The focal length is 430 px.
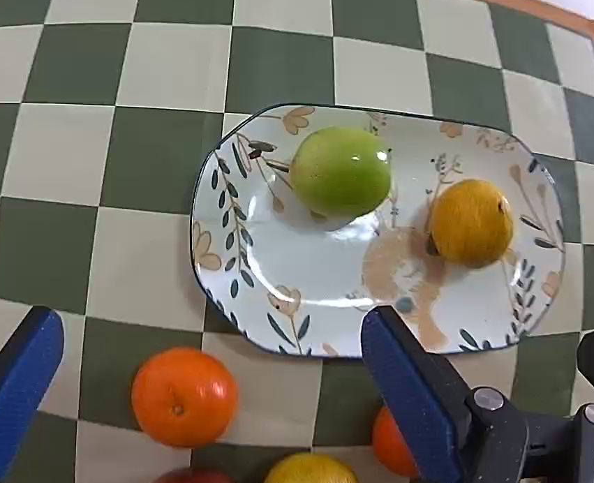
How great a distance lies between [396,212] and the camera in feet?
0.955

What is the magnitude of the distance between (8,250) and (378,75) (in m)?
0.306

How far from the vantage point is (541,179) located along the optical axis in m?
0.294

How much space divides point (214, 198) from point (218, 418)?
0.132m

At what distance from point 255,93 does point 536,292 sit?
0.259 m

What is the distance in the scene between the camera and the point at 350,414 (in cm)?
27.8

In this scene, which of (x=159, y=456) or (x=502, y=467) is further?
(x=159, y=456)

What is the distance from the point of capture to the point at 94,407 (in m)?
0.250

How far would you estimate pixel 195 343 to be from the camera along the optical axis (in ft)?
0.876

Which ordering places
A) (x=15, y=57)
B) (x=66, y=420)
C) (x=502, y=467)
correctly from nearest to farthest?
(x=502, y=467), (x=66, y=420), (x=15, y=57)

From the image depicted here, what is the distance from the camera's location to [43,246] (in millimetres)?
257

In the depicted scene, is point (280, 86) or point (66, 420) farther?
point (280, 86)

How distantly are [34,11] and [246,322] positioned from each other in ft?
1.005

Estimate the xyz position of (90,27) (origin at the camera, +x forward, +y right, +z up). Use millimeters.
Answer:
(279, -159, 169)

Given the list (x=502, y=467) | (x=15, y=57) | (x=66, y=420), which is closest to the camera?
(x=502, y=467)

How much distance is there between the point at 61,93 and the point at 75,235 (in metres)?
0.111

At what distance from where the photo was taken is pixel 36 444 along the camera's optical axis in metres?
0.239

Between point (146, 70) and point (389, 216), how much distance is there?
0.672 feet

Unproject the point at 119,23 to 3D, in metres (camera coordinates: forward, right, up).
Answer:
(0.283, -0.135, 0.171)

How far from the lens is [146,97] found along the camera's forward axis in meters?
0.280

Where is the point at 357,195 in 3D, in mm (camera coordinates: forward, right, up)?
(242, 35, 26)

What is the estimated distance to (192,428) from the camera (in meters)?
0.218
